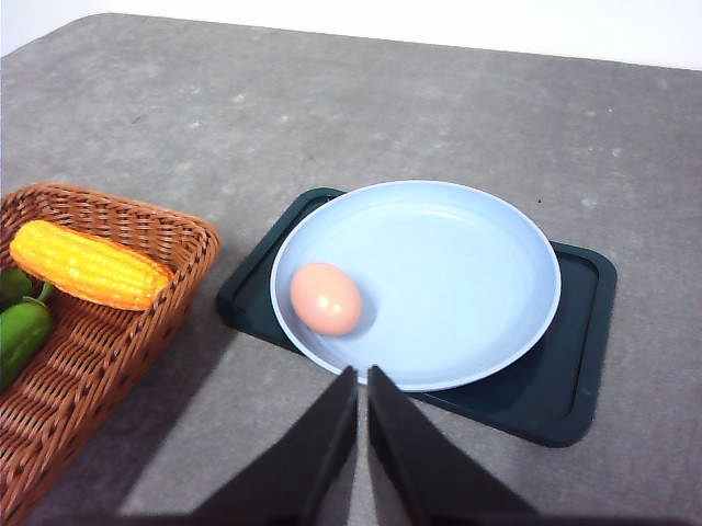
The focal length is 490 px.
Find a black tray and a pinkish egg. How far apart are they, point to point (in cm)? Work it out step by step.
Black tray: pixel (540, 399), depth ≈ 30.3 cm
Pinkish egg: pixel (325, 296), depth ≈ 32.1 cm
Offset across the image ≈ 14.6 cm
Depth offset = 32.1 - 30.3 = 1.8 cm
Straight-line distance = sqrt(offset across the image^2 + depth offset^2) = sqrt(14.6^2 + 1.8^2) = 14.7 cm
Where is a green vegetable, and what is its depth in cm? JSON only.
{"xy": [25, 322], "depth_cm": 32.6}
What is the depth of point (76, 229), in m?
0.398
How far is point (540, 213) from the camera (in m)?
0.426
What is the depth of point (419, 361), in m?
0.323
